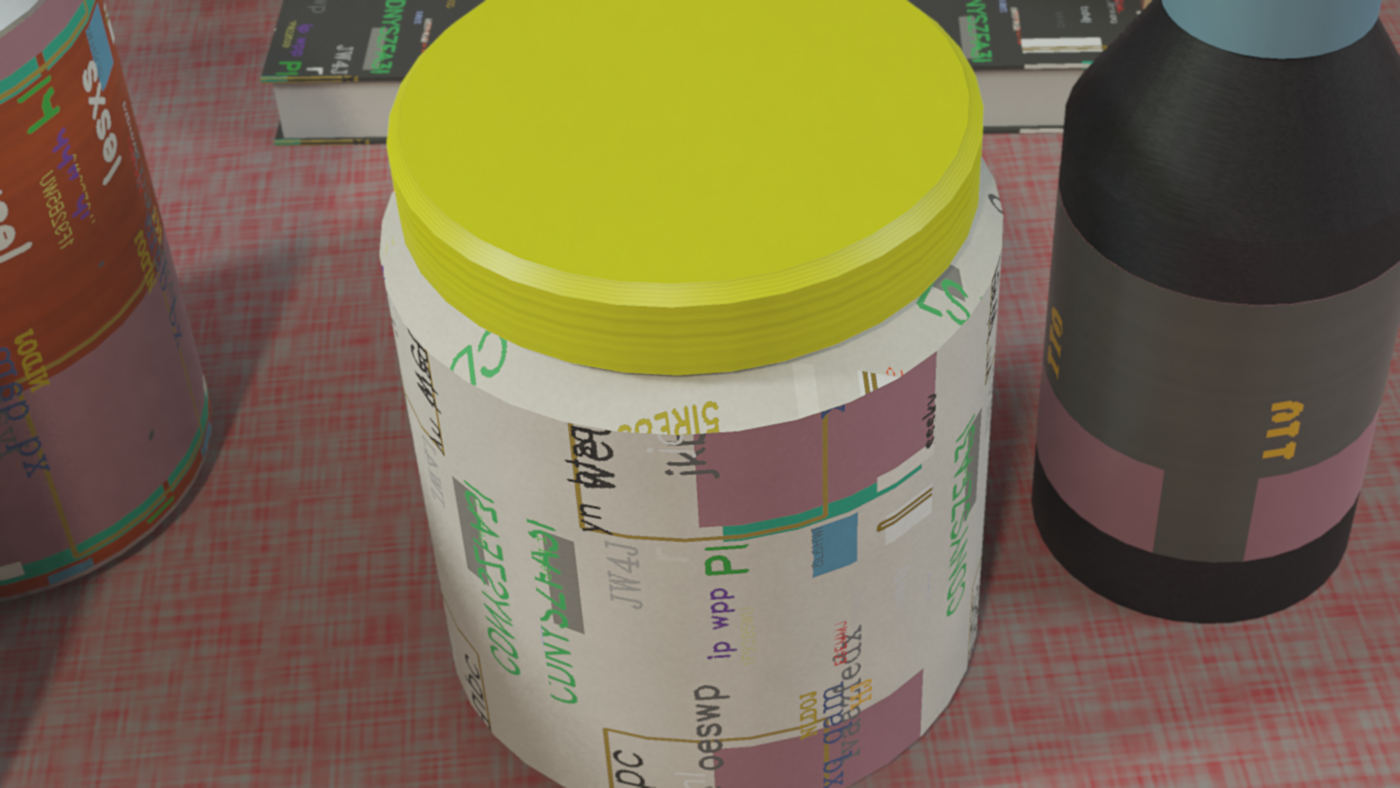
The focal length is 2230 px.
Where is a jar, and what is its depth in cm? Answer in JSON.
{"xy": [699, 377], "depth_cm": 27.7}
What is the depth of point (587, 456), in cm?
28.2
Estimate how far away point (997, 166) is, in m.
0.452
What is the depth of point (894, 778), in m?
0.342
